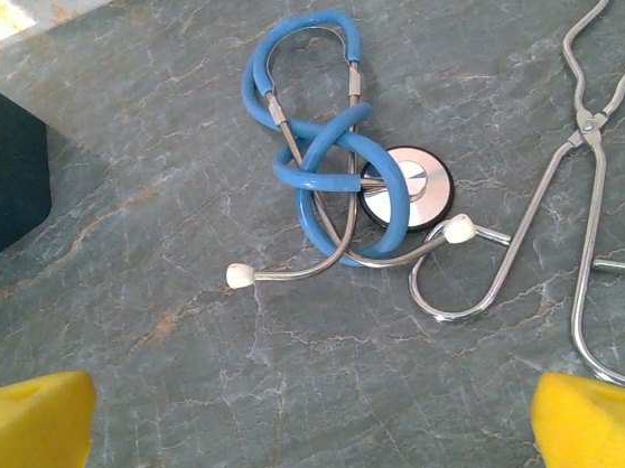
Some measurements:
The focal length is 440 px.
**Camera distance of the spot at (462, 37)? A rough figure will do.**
247mm

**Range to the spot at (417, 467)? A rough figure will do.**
173mm

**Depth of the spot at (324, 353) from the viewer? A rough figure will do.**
207mm

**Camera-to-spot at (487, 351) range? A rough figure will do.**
179mm

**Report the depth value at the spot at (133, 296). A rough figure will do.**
270mm

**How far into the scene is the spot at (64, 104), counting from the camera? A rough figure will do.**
400mm

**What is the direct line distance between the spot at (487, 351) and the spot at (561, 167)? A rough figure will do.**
89mm

